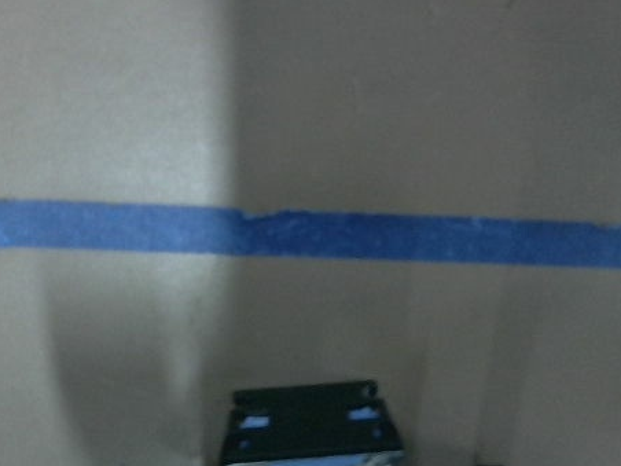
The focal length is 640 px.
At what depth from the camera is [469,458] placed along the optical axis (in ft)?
0.487

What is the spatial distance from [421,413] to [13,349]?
0.300ft

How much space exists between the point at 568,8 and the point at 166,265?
0.307 feet

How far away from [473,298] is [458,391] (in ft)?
0.074

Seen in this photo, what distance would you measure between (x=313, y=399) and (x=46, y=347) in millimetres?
59

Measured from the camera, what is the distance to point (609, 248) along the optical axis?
137 millimetres

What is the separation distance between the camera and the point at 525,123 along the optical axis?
0.130 m

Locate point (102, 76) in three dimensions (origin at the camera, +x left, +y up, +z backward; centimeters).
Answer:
(3.9, 3.0, -12.2)

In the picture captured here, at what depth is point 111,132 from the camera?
125 millimetres

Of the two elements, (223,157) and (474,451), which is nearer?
(223,157)

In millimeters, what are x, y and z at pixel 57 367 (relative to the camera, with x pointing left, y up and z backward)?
(55, -29, -137)

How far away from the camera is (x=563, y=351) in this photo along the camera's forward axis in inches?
5.62

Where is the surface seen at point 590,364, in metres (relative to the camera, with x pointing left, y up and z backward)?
(-0.064, -0.030, -0.144)

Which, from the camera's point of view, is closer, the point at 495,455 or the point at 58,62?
the point at 58,62

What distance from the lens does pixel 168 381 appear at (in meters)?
0.139

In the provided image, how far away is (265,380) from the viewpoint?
0.460 feet

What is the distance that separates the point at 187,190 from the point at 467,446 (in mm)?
87

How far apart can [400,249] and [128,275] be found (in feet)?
0.188

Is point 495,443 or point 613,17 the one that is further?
point 495,443

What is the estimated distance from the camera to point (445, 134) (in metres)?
0.129

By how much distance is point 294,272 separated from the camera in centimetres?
13.4
